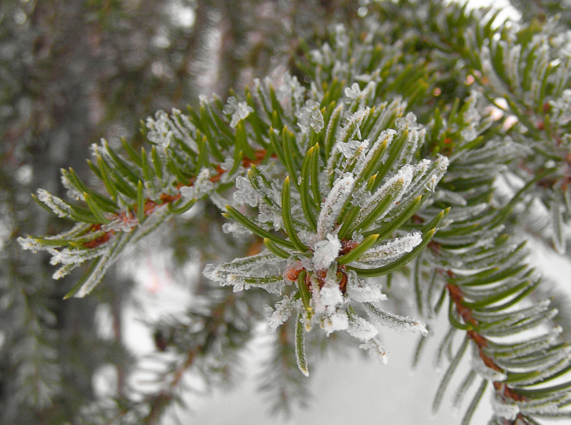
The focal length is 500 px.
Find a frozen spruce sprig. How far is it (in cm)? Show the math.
Location: (332, 226)
Endpoints: (300, 369), (367, 108)
Apparent size = √((367 - 300)² + (369 - 108)²) = 269 px
Actual size ≈ 5.0 cm
Distance from the camera = focal length × actual size / apparent size = 500 × 5.0 / 269 = 9.3 cm
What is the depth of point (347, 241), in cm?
9.4
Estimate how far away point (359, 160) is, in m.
0.092
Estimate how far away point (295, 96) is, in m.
0.123
